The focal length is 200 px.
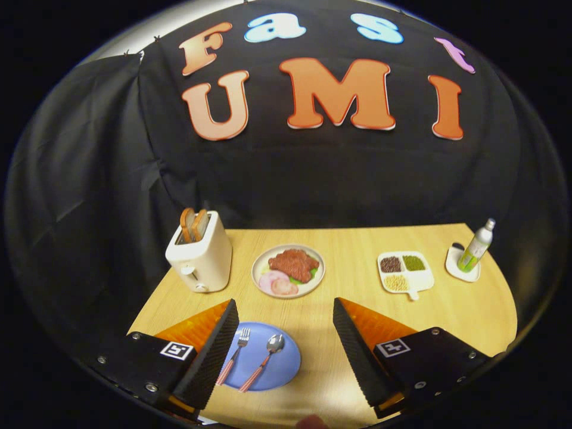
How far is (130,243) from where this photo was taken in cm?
69.6

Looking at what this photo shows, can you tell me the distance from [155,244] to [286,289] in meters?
0.750

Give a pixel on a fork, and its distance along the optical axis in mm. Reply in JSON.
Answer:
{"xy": [234, 355], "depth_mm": 291}

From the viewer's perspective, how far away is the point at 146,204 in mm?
756

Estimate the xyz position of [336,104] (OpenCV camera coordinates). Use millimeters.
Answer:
(160, -400, 511)

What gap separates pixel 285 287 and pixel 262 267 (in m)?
0.111

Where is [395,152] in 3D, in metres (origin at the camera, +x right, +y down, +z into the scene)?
(0.368, -0.245, 0.556)

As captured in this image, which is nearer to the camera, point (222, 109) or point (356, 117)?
point (356, 117)

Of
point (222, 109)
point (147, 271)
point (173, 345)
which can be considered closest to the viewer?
point (173, 345)

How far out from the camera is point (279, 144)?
2.118ft

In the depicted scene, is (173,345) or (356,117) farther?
(356,117)

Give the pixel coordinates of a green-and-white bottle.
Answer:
(476, 245)

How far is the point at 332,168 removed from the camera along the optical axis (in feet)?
2.137

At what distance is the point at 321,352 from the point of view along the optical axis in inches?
11.71

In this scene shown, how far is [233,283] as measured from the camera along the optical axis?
51.0 centimetres

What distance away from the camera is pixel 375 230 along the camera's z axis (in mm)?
667

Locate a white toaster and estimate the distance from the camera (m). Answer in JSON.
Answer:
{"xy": [201, 252], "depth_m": 0.408}

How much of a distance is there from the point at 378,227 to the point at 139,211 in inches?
40.85

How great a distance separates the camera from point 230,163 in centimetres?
73.8

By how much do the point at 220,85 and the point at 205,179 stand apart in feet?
1.569

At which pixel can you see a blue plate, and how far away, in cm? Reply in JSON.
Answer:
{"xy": [280, 364], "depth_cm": 26.9}
